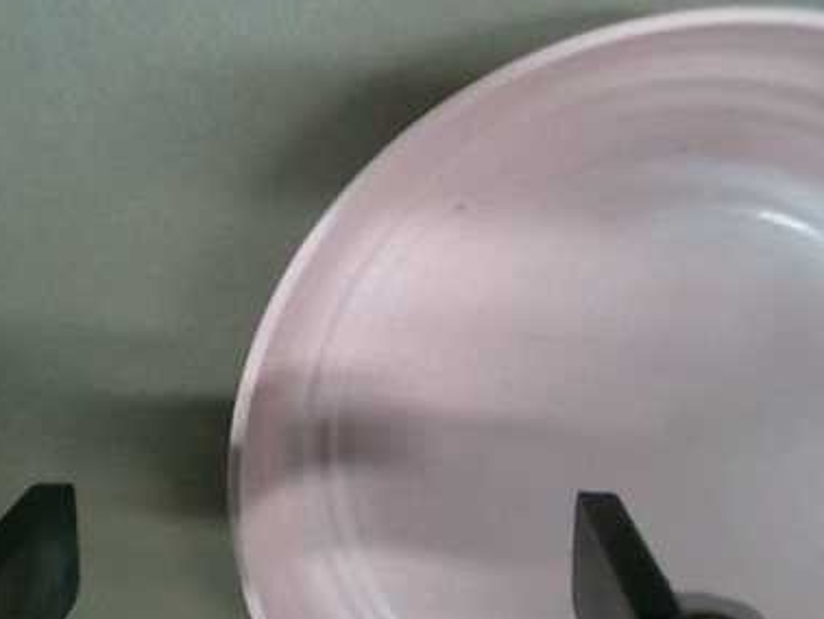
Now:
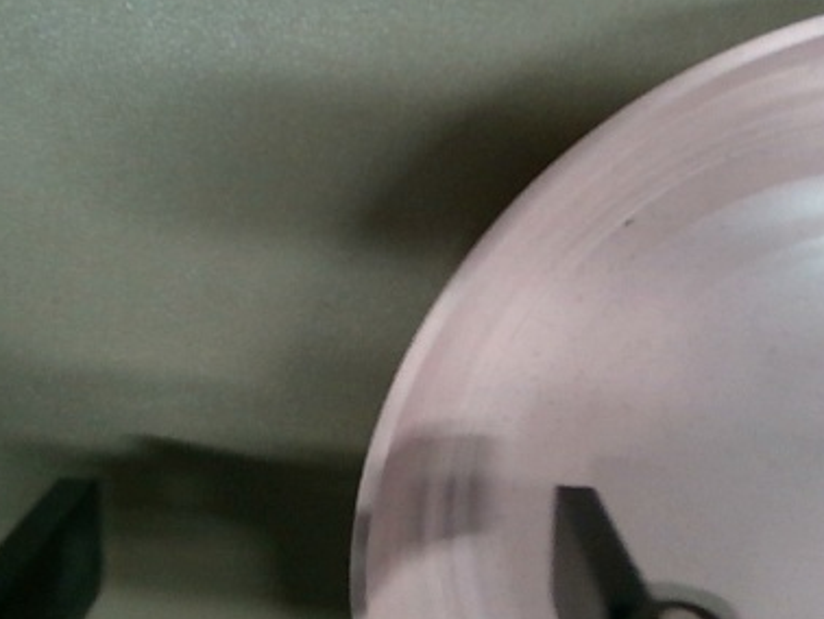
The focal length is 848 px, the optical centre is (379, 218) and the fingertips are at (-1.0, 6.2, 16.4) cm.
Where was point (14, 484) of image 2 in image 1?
out of view
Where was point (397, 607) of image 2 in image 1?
[277, 530]
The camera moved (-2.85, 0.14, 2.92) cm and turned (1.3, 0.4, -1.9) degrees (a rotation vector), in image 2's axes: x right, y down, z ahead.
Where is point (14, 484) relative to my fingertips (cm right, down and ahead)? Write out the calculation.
Same point in image 1: out of view, so can't triangulate
Depth ≈ 16.9 cm
Right of the camera ≈ -7.4 cm
Down from the camera ≈ 5.4 cm
From the fingertips = (right, down, depth) - fingertips = (-7.4, 5.4, 16.9) - (-1.0, 6.2, 16.4) = (-6.4, -0.8, 0.5) cm
Is that point where the fingertips would close? no
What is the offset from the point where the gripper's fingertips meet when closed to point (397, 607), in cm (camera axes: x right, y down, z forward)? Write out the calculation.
Same point in image 1: (277, 530)
Lens distortion: small
Corrected for the turn = (277, 530) rotated by (-1.3, -0.4, 1.9) degrees = (259, 549)
Shift in x = 259 - 397 = -138 px
Pixels from centre = 259 - 379 = -120 px
Depth = (focal length × move right - pixels from centre × move ahead) / shift = (848 × (-2.85) - (-120) × 2.92) / (-138) = (-2416.8 - (-350.4)) / (-138) = -2066.4 / (-138) = 15.0 cm
Right of the camera = (x - centre x) × depth / focal length = (397 - 379) × 15.0 / 848 = 0.3 cm
Down from the camera = (y - centre y) × depth / focal length = (607 - 218) × 15.0 / 848 = 6.9 cm
From the fingertips = (right, down, depth) - fingertips = (0.3, 6.9, 15.0) - (-1.0, 6.2, 16.4) = (1.3, 0.7, -1.4) cm
Is that point where the fingertips would close? yes
